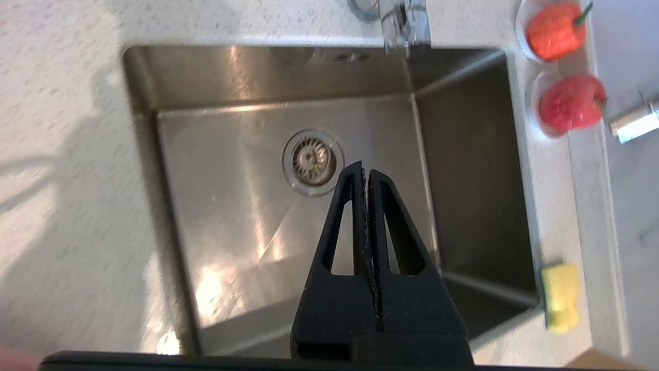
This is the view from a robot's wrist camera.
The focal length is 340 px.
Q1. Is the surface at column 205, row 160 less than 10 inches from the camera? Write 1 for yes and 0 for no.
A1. 0

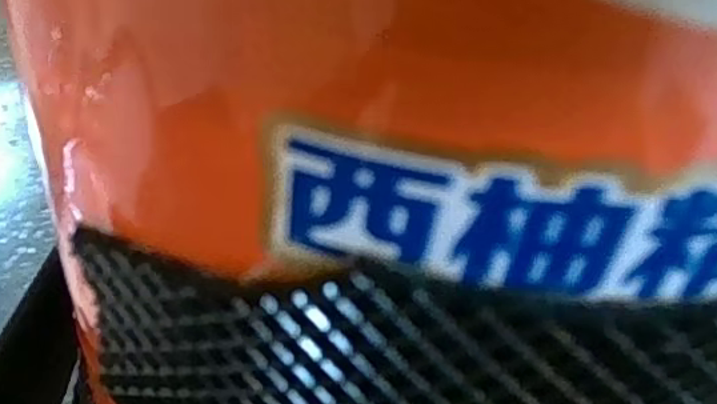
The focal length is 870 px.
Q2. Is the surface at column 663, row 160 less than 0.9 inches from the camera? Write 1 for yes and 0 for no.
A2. 0

